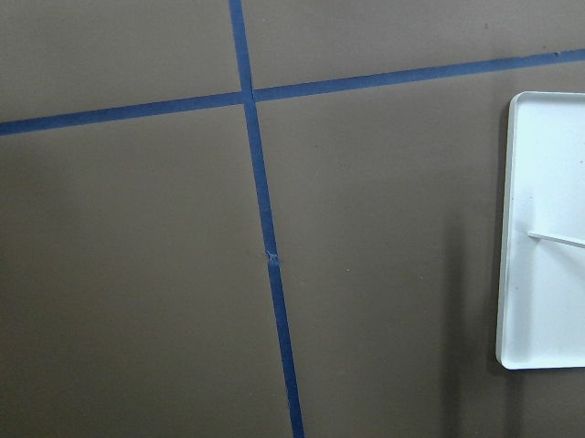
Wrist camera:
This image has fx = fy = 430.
<question>What's the distance from my viewpoint to the surface at [29, 288]?</question>
<answer>around 346 mm</answer>
<question>Please verify whether the lens is less than 700 mm from the surface at [447, 205]. True or false?</question>
<answer>true</answer>
<question>At what distance from the camera does the surface at [438, 85] appear?</question>
<answer>around 355 mm</answer>
<question>What's the distance from my viewpoint to the surface at [485, 285]?</question>
<answer>around 375 mm</answer>
